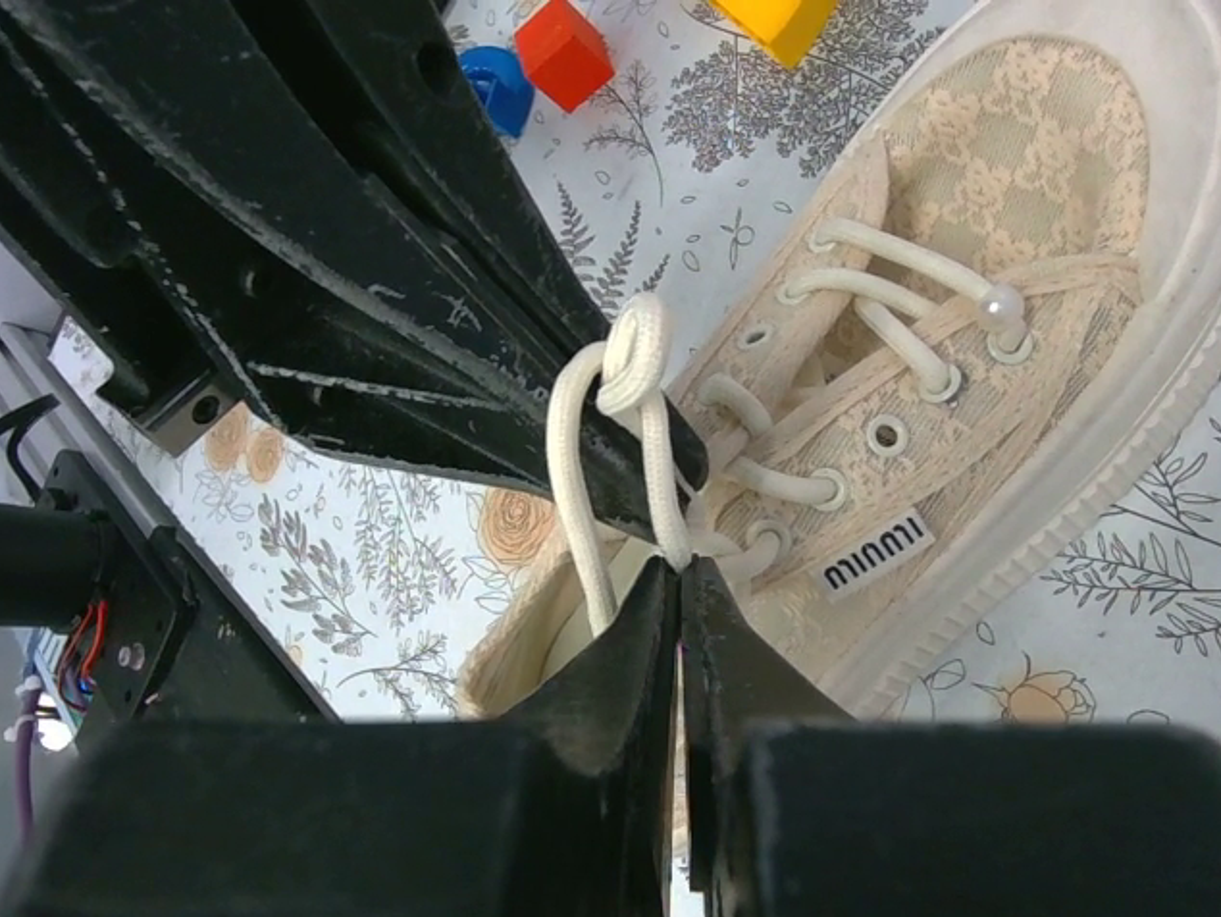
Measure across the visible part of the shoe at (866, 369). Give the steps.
Physical size ≈ 9.6 cm
Endpoints: (769, 261), (1041, 565)
Apparent size = √((1041 − 769)² + (565 − 261)²) = 408 px
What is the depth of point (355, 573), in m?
0.347
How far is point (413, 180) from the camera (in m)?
0.122
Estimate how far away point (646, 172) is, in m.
0.302
